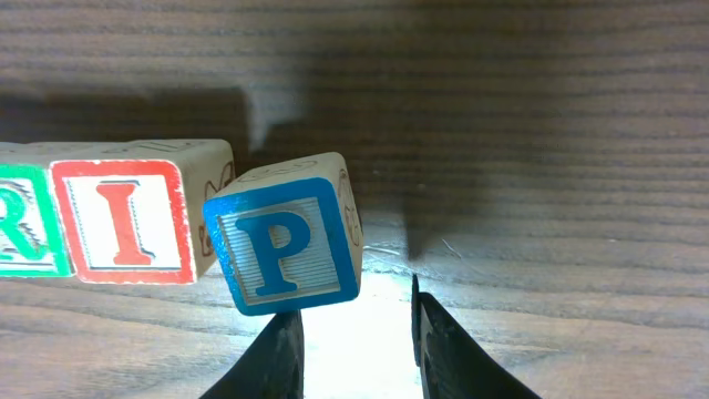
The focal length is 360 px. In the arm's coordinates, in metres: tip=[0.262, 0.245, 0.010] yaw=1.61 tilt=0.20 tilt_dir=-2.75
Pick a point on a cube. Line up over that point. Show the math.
Cube: at (281, 217)
Where the gripper would land: (355, 290)
Offset right in the picture ≈ -0.014 m
Offset up in the picture ≈ 0.034 m
Picture right, in the arm's axes = (cos(yaw), sin(yaw)) = (cos(1.61), sin(1.61)) = (-0.039, 0.999)
Picture up, in the arm's axes = (-sin(yaw), cos(yaw)) = (-0.999, -0.039)
Move = offset right · picture right + offset up · picture up = -0.014 · (-0.039, 0.999) + 0.034 · (-0.999, -0.039) = (-0.033, -0.015) m
New position = tip + move = (0.262, 0.245) + (-0.033, -0.015) = (0.229, 0.230) m
Length of the move = √((-0.033)² + (-0.015)²) = 0.036 m
Lined up already (within 0.02 m)? 0.036 ≥ 0.02, so no
